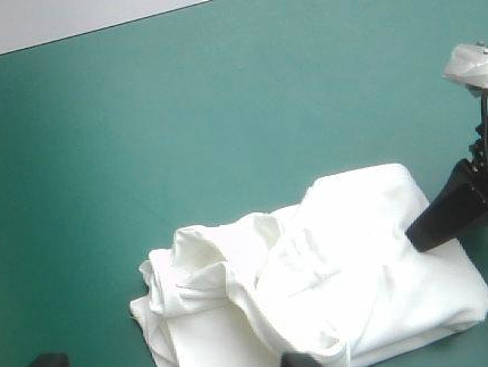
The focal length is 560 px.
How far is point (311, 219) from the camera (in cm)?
46.5
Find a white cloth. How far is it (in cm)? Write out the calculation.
Position in the image: (321, 277)
Endpoints: (148, 342), (413, 247)
Apparent size = sqrt((413 - 148)^2 + (342 - 247)^2) = 282 px
Real size: about 23.4 cm
Distance = focal length * real size / apparent size = 560 * 23.4 / 282 = 46.5 cm
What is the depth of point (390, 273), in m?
0.467
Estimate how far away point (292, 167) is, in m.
0.534
